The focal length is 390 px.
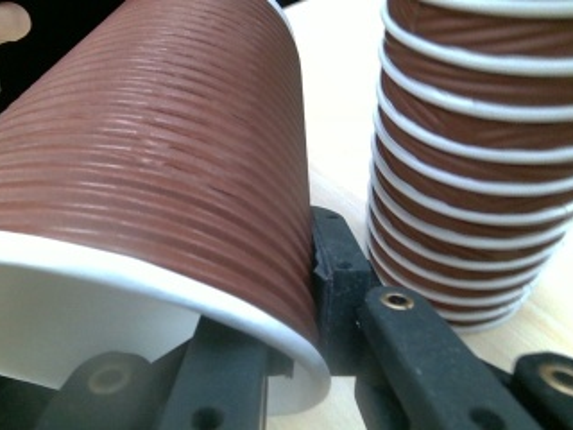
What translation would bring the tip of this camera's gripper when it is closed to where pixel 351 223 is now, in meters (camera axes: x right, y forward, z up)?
(0.042, 0.148, 0.001)

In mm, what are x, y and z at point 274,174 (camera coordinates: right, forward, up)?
(-3, 85, 9)

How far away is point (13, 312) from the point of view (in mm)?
112

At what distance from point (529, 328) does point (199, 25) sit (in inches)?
8.16

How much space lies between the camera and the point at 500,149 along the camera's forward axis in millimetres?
121

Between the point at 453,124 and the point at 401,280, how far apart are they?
0.093 meters

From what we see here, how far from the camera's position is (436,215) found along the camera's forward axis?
0.153 metres

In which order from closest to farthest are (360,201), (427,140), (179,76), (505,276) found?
1. (179,76)
2. (427,140)
3. (505,276)
4. (360,201)

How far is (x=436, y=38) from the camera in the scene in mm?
110

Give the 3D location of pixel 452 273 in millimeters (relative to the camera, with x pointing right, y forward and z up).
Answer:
(70, 171, -25)

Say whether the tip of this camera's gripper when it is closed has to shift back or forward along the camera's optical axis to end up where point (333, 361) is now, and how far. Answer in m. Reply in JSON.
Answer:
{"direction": "back", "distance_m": 0.033}

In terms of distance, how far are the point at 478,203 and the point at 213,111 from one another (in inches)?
4.00

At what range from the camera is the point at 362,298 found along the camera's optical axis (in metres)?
0.078

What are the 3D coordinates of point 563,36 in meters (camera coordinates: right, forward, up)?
(0.065, 0.095, 0.042)

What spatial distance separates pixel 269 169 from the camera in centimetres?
8.4

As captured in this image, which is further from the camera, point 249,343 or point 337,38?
point 337,38

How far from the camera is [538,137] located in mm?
116

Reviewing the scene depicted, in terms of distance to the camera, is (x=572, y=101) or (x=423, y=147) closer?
(x=572, y=101)

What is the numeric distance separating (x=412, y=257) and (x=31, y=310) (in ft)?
0.491

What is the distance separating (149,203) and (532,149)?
0.368 ft

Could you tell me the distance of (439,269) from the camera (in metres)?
0.173

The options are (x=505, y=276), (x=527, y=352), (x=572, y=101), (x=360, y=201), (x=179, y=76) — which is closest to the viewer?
(x=179, y=76)

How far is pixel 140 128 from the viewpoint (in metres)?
0.070

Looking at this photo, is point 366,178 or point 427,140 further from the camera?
point 366,178

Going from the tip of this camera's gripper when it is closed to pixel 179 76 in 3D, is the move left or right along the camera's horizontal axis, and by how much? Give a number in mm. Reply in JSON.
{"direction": "left", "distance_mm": 24}

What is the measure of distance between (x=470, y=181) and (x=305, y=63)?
0.318 metres

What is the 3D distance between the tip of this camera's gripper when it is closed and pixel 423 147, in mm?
59
